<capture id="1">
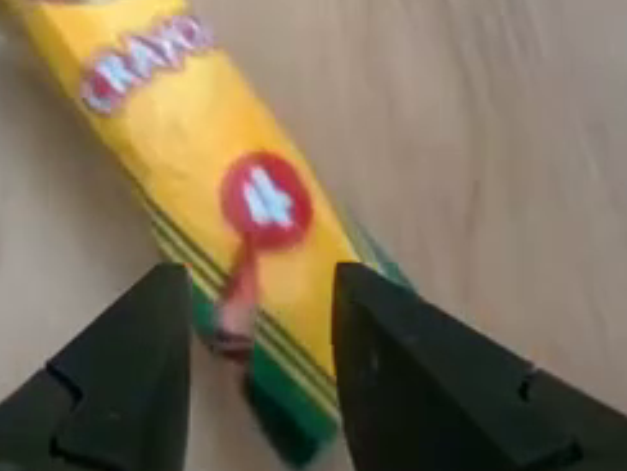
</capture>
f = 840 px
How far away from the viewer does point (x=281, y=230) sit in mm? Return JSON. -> {"answer_mm": 126}
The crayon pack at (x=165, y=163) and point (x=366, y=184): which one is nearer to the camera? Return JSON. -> {"answer": "crayon pack at (x=165, y=163)"}
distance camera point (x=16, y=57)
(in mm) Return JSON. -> {"answer_mm": 142}
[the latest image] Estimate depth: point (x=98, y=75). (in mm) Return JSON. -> {"answer_mm": 120}
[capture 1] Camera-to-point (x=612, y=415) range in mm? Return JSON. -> {"answer_mm": 73}
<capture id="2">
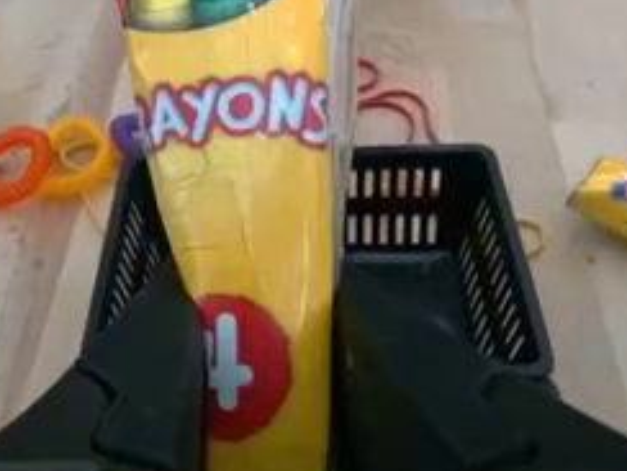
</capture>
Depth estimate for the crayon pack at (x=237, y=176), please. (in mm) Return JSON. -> {"answer_mm": 93}
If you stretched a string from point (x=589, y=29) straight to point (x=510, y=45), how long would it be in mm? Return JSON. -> {"answer_mm": 47}
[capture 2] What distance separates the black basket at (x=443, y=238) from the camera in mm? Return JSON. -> {"answer_mm": 378}
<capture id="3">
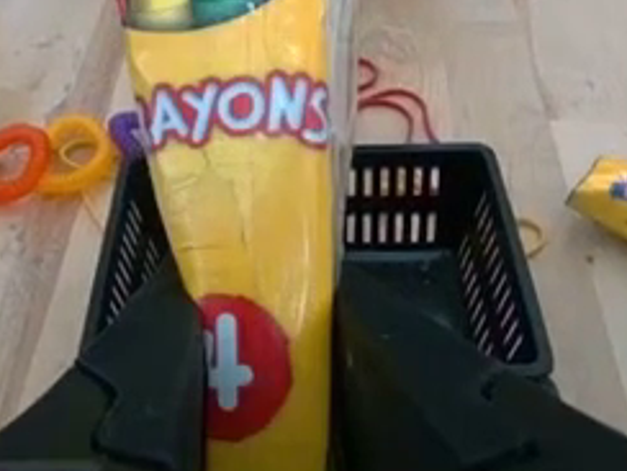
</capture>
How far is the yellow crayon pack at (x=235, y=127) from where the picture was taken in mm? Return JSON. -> {"answer_mm": 94}
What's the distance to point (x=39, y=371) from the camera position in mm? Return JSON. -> {"answer_mm": 342}
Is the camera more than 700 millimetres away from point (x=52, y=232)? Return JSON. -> {"answer": false}
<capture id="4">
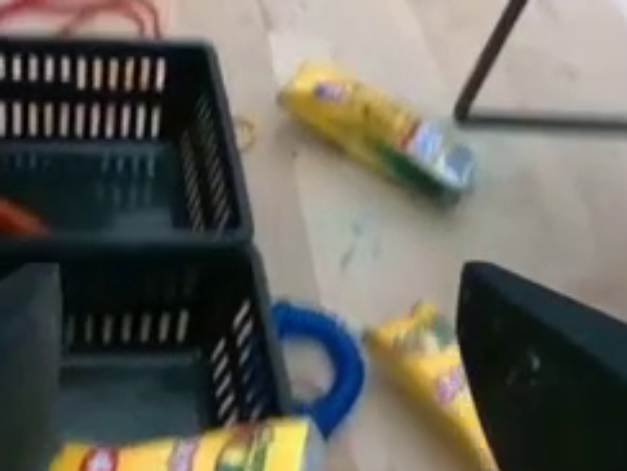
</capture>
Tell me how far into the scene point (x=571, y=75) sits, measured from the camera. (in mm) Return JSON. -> {"answer_mm": 494}
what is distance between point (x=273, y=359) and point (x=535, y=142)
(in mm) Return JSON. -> {"answer_mm": 242}
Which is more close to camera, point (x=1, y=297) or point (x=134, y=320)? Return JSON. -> {"answer": "point (x=1, y=297)"}
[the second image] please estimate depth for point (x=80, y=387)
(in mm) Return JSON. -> {"answer_mm": 70}
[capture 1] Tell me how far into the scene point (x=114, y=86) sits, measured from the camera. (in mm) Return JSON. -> {"answer_mm": 120}
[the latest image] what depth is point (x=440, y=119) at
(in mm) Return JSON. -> {"answer_mm": 445}
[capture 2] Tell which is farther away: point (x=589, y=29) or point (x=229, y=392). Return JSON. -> {"answer": "point (x=589, y=29)"}
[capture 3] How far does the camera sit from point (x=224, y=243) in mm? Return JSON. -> {"answer_mm": 93}
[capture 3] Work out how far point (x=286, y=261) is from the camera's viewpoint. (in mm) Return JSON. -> {"answer_mm": 94}
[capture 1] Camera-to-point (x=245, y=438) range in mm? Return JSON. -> {"answer_mm": 137}
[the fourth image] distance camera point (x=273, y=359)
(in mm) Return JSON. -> {"answer_mm": 261}
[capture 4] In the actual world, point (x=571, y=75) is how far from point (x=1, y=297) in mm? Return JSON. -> {"answer_mm": 452}
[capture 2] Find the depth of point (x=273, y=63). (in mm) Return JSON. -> {"answer_mm": 96}
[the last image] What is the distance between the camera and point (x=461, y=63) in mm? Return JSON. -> {"answer_mm": 479}
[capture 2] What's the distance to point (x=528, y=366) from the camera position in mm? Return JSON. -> {"answer_mm": 286}
